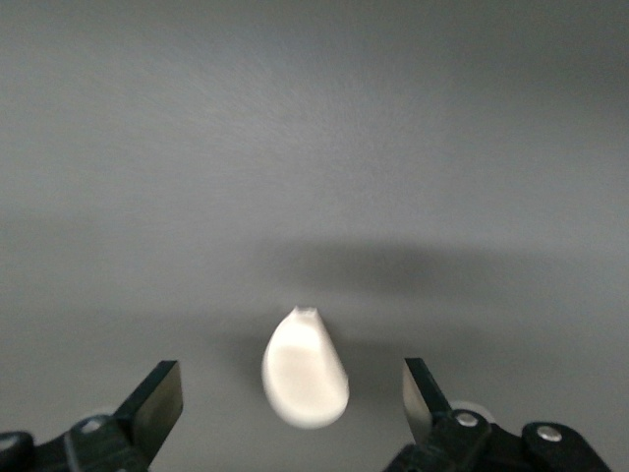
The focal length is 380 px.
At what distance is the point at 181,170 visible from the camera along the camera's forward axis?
247 millimetres

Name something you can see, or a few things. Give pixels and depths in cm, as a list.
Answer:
- garlic clove (305, 372): 23.5 cm

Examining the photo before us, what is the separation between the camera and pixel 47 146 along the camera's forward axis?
247 mm

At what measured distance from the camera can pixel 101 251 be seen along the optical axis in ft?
0.84

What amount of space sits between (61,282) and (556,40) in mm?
358

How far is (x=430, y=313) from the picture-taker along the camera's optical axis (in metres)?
0.26

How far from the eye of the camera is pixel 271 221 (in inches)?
9.86

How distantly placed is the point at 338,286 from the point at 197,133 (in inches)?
5.35

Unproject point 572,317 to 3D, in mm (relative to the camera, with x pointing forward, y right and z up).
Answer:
(255, 172, -52)

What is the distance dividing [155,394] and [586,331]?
0.884ft

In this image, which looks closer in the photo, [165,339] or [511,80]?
[511,80]

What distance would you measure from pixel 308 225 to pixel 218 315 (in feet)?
0.28

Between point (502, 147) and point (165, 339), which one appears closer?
point (502, 147)

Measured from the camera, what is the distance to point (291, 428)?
27.0 centimetres

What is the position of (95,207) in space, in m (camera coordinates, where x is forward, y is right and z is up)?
(0.252, -0.148, 0.021)

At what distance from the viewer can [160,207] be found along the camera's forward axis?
251mm

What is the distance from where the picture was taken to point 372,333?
0.850 feet
